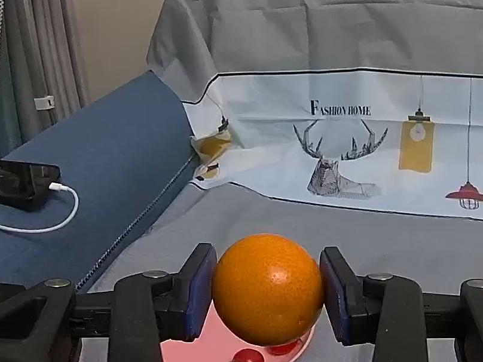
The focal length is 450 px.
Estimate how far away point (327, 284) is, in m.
0.118
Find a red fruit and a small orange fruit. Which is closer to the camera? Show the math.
Red fruit: at (248, 361), depth ~ 41.3 cm
Small orange fruit: at (268, 283), depth ~ 11.7 cm
Depths: 11.7 < 41.3
Closer: small orange fruit
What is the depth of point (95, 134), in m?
0.644
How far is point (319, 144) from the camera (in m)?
0.851
